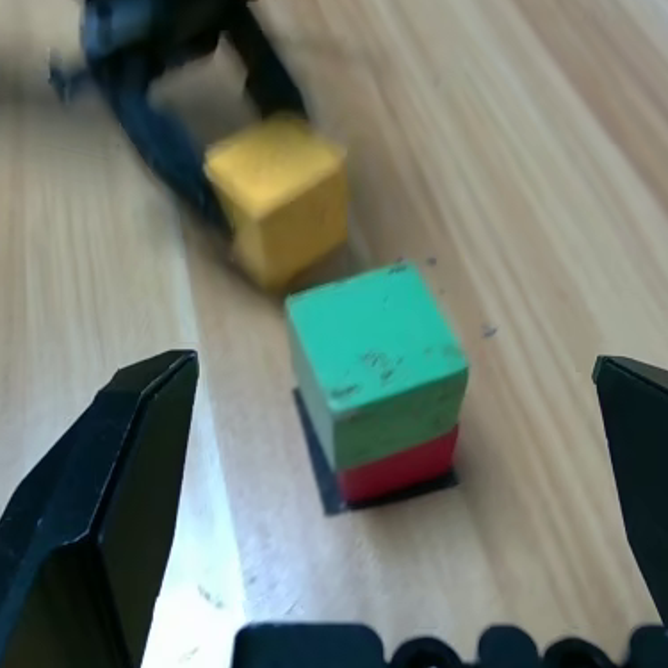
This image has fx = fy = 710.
check: width of the yellow block at <278, 175> < 2 centimetres? Reply YES or NO. NO
What's the z-distance of the red block at <405, 469> from the camera? 23.7 centimetres.
